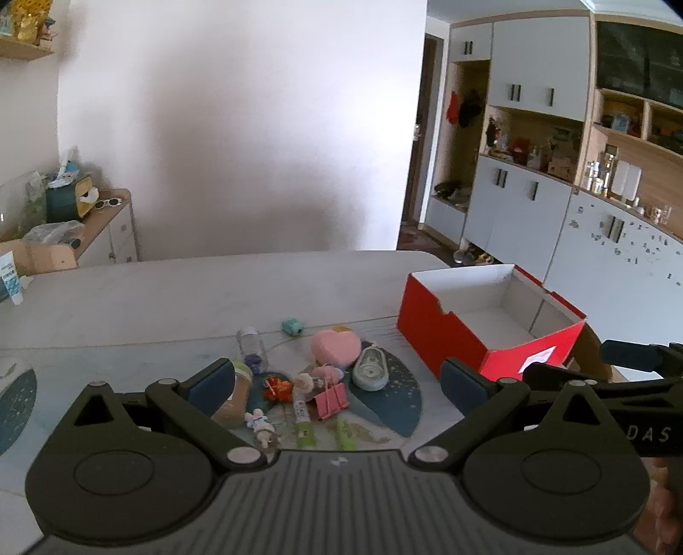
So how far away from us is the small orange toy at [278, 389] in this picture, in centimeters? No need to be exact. 40cm
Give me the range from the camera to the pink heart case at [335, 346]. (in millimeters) 456mm
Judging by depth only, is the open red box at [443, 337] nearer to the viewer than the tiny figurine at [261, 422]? no
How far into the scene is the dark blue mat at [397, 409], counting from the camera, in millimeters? 409mm
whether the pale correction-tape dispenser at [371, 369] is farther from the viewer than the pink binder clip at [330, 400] yes
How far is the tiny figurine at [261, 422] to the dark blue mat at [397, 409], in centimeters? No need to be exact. 18cm
